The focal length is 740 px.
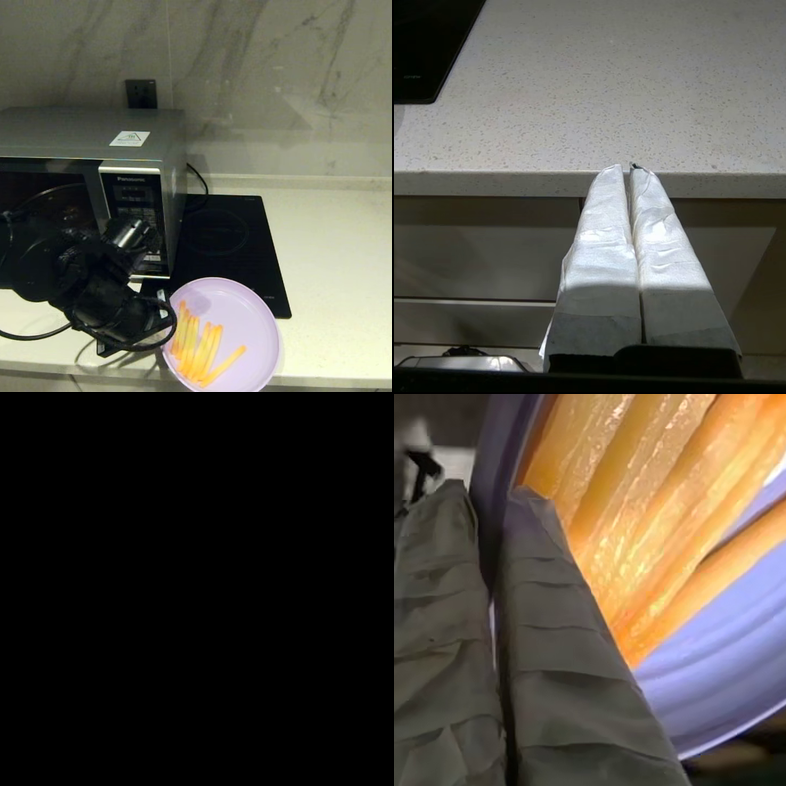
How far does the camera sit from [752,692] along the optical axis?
25.7cm

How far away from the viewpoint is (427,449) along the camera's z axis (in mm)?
191

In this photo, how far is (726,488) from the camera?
0.20 meters

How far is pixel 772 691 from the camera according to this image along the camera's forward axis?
0.847 feet

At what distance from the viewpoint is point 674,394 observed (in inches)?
6.64

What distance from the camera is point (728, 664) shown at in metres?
0.25

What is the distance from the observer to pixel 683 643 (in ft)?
0.79
